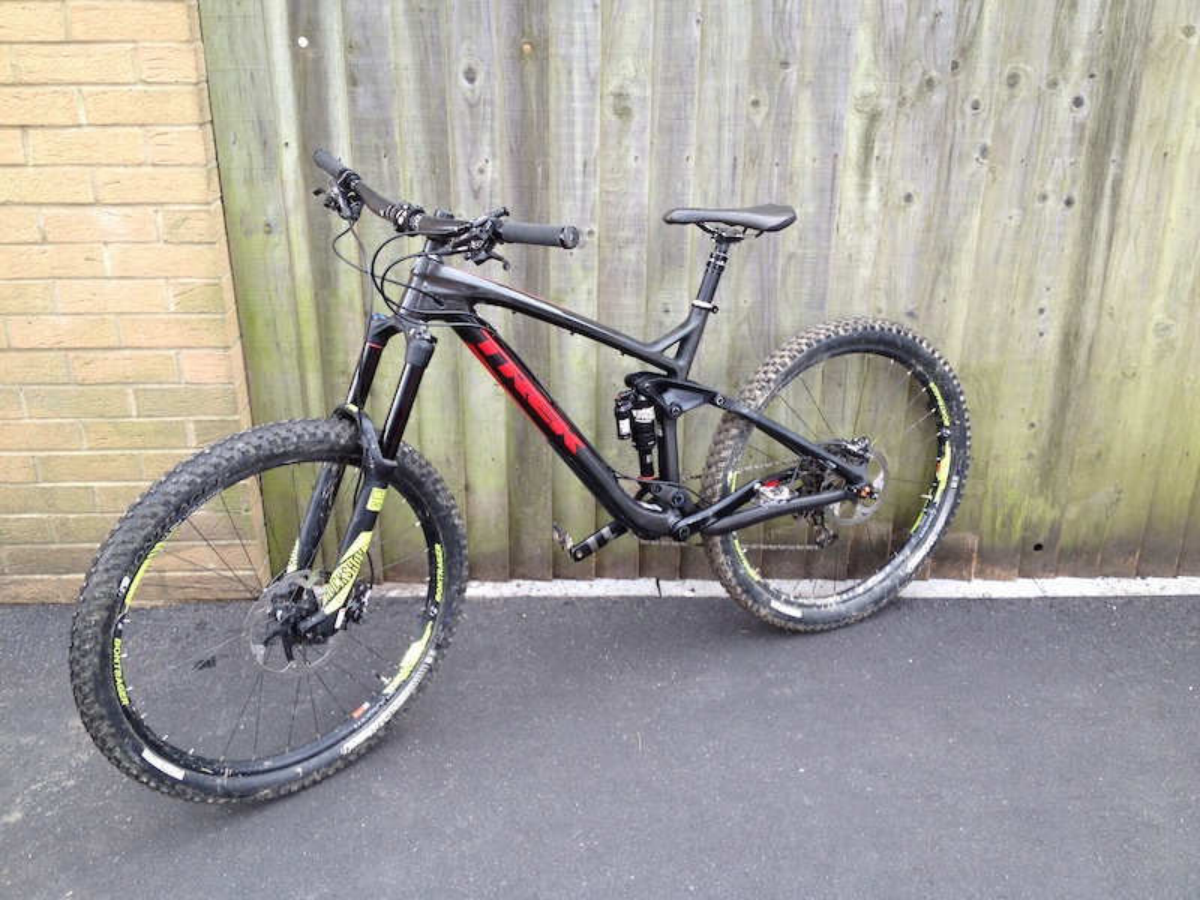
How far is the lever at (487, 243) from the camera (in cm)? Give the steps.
Endpoints: (503, 207), (504, 269)
Real size: about 9.2 cm
Size in pixels = sqrt((504 - 503)^2 + (269 - 207)^2) = 62 px
Focal length: about 1210 px
Depth = focal length * real size / size in pixels = 1210 * 9.2 / 62 = 179.5 cm
